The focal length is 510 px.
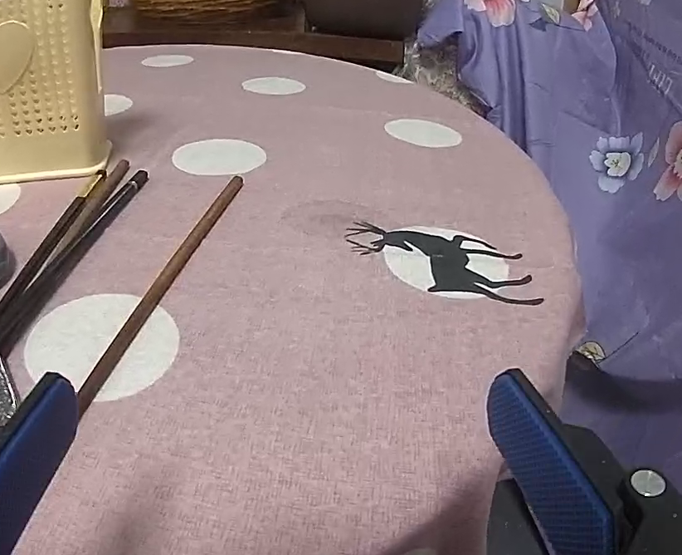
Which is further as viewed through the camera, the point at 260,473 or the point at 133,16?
the point at 133,16

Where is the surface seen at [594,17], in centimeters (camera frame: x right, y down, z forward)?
(58.7, -55.6, 93.1)

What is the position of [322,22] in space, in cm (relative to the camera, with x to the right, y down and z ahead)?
(-2.4, -43.5, 80.0)

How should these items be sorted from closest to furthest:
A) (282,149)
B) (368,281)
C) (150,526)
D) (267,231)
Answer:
(150,526)
(368,281)
(267,231)
(282,149)

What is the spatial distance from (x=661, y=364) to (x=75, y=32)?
751 millimetres

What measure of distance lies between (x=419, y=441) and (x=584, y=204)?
780mm

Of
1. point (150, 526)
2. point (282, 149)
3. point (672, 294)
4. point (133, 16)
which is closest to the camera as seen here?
point (150, 526)

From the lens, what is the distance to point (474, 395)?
0.204 metres

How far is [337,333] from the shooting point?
22.9 centimetres

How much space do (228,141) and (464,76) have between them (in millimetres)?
558

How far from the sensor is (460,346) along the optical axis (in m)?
0.228

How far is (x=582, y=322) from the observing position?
275 mm

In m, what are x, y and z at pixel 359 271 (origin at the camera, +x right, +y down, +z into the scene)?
(0.010, -0.003, 0.267)

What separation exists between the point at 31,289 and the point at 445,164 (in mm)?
309

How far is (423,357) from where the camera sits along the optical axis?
0.221 m

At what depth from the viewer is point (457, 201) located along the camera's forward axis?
34.2 cm

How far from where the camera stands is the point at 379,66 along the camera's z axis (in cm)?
85.2

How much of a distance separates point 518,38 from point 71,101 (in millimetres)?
734

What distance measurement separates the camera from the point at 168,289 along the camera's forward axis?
0.786 ft

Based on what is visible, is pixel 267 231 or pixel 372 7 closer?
pixel 267 231

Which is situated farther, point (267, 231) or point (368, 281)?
point (267, 231)

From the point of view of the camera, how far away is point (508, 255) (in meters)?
0.293

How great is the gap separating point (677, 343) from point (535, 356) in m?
0.517
